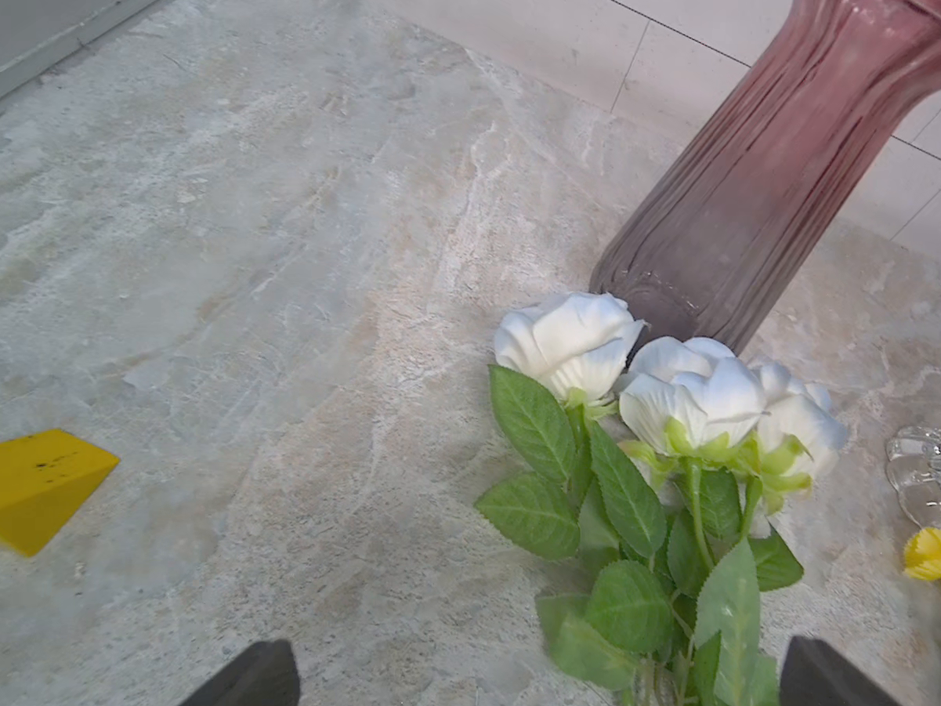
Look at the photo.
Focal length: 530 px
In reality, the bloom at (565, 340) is 0.060 m wide.
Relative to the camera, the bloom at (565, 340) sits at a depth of 0.250 m.
